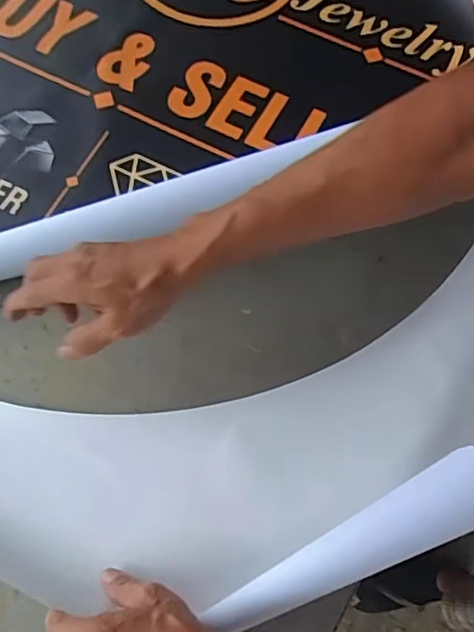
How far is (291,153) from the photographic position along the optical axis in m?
0.586

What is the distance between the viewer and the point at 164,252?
16.25 inches

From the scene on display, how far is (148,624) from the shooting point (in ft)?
1.281

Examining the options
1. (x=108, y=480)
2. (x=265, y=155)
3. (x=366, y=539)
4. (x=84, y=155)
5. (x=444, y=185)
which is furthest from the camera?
(x=84, y=155)

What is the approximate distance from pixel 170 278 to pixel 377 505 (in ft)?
0.845

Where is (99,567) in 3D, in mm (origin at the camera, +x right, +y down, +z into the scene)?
(-116, 221, 471)

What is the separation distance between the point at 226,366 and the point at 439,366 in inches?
8.70

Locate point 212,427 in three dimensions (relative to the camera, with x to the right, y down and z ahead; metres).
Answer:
(-0.019, 0.110, 0.521)

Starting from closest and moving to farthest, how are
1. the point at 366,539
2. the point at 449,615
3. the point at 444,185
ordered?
the point at 444,185
the point at 366,539
the point at 449,615

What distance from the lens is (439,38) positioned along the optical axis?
2.360 ft

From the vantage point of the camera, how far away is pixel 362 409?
53.6cm

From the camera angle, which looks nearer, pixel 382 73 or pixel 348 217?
pixel 348 217

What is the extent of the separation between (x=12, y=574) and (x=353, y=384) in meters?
0.351

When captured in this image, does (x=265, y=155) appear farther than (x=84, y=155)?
No

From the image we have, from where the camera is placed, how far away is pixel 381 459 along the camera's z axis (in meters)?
0.519

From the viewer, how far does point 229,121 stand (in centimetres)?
67.6

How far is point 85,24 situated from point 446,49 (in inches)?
17.75

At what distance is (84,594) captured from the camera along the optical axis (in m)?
0.459

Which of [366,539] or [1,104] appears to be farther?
[1,104]

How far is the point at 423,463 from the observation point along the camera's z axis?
1.693 ft

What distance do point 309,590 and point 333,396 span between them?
0.184m

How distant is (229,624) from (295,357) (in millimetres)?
267

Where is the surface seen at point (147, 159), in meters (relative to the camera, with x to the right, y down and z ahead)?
(-0.095, -0.171, 0.657)
